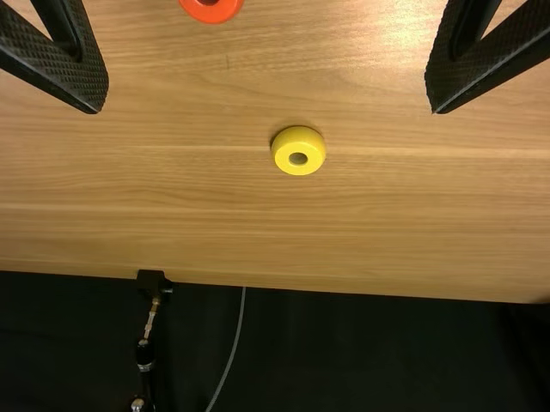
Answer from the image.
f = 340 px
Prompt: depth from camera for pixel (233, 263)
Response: approximately 53.4 centimetres

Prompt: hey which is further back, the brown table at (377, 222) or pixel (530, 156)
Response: the brown table at (377, 222)

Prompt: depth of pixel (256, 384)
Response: approximately 59.0 centimetres

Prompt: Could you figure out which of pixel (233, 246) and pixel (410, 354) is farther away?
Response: pixel (410, 354)

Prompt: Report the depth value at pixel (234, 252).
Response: approximately 50.5 centimetres

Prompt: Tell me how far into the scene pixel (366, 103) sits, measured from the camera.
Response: approximately 26.5 centimetres

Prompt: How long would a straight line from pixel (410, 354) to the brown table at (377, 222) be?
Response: approximately 33.8 centimetres

